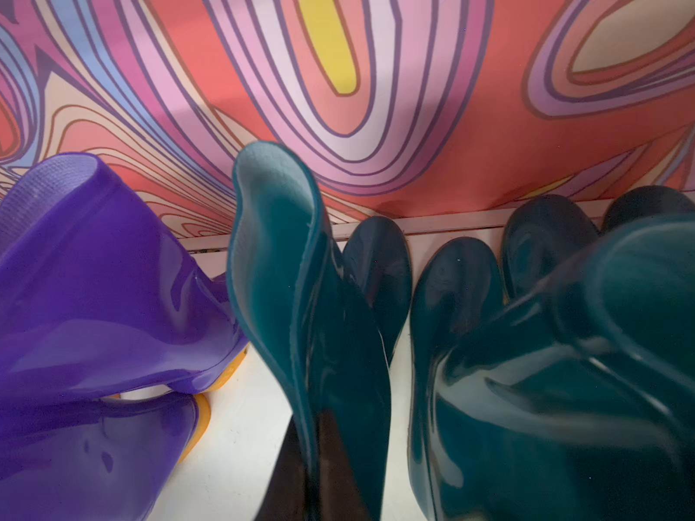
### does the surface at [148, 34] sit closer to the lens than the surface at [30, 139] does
Yes

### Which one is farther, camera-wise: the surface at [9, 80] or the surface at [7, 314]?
surface at [9, 80]

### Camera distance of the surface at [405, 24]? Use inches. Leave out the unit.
8.3

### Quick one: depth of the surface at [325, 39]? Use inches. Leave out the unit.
8.5

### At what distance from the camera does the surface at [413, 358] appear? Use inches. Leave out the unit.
12.3

